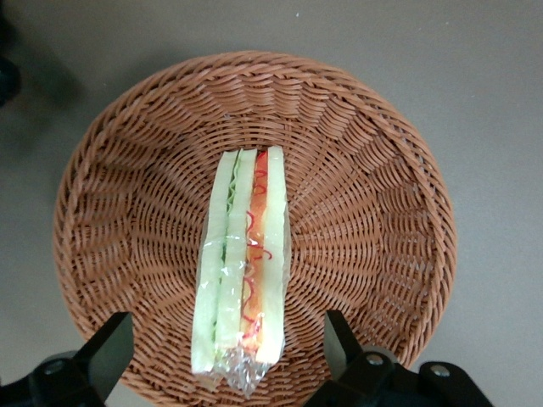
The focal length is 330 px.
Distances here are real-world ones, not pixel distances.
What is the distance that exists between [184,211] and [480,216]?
0.836 ft

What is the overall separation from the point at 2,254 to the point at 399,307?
353mm

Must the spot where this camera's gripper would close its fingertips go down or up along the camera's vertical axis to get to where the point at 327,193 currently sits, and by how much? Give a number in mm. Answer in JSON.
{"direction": "up", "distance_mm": 64}

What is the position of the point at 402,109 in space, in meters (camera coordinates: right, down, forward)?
(0.105, -0.080, 0.268)

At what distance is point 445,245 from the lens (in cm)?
23.3

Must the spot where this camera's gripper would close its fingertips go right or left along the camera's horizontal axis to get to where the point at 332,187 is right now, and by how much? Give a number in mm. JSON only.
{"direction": "right", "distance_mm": 59}

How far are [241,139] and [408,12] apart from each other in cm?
16.3

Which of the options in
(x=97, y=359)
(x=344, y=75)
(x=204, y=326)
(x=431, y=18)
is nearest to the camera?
(x=97, y=359)

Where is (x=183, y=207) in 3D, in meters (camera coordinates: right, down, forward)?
(-0.075, 0.000, 0.272)

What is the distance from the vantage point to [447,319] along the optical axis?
0.306 m

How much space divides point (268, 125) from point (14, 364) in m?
0.338

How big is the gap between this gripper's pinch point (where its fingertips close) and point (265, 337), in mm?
21

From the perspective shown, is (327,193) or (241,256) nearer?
(241,256)

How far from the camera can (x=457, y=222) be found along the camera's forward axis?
287mm

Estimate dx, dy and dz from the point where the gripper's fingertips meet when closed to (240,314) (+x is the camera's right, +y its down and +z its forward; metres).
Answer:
(-0.006, 0.004, 0.012)

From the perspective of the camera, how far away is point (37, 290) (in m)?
0.306

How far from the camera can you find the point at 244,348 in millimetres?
171

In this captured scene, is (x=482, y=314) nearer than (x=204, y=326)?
No

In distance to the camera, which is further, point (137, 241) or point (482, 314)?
point (482, 314)

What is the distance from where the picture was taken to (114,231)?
10.68 inches

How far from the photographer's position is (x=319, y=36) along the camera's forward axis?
0.259 metres

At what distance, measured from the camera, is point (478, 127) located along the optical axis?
10.64 inches

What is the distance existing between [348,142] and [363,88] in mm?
50

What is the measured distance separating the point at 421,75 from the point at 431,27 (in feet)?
0.116

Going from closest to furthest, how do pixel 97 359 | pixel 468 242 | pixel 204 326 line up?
pixel 97 359 → pixel 204 326 → pixel 468 242

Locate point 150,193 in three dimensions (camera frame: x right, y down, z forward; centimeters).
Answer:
(-10.2, -1.2, 27.2)

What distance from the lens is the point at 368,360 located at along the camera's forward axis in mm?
107
